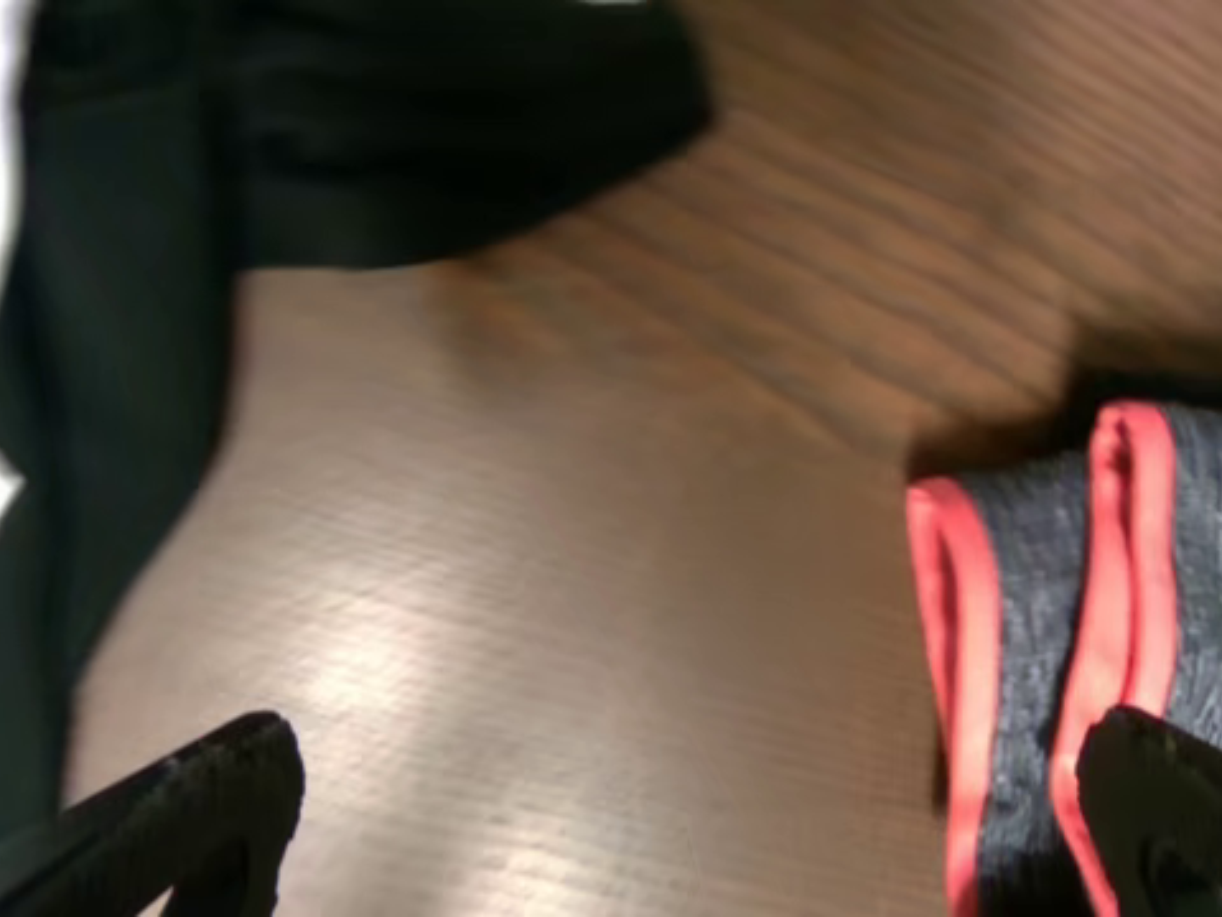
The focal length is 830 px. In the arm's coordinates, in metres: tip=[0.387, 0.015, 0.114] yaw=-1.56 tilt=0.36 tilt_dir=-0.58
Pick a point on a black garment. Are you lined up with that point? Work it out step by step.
Black garment: pixel (260, 131)
Where the gripper would land: (592, 513)
Gap right in the picture ≈ -0.069 m
Gap up in the picture ≈ 0.087 m
Picture right, in the arm's axes = (cos(yaw), sin(yaw)) = (cos(-1.56), sin(-1.56)) = (0.011, -1.000)
Picture up, in the arm's axes = (-sin(yaw), cos(yaw)) = (1.000, 0.011)
Move = gap right · picture right + gap up · picture up = -0.069 · (0.011, -1.000) + 0.087 · (1.000, 0.011) = (0.086, 0.070) m
Goal = tip + move = (0.387, 0.015) + (0.086, 0.070) = (0.473, 0.085) m
Length of the move = √(0.086² + 0.070²) = 0.111 m
Lined up (within 0.02 m)? 0.111 ≥ 0.02, so no
